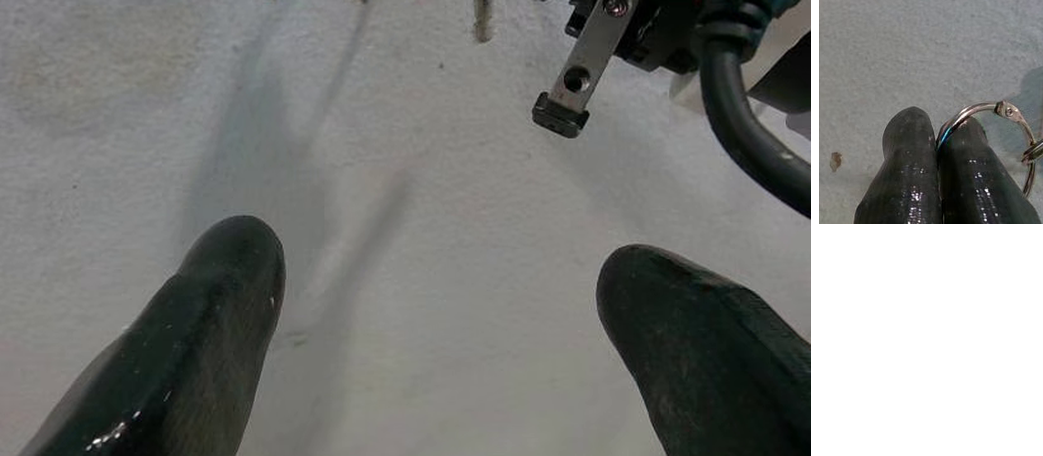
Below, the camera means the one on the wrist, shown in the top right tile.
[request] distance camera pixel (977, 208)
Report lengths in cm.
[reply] 6.4
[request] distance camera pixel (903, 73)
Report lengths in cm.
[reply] 16.9
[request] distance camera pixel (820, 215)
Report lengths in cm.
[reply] 15.6
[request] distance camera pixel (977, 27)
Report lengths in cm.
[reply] 16.5
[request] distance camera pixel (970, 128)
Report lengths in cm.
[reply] 8.7
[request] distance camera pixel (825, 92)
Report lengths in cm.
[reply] 17.9
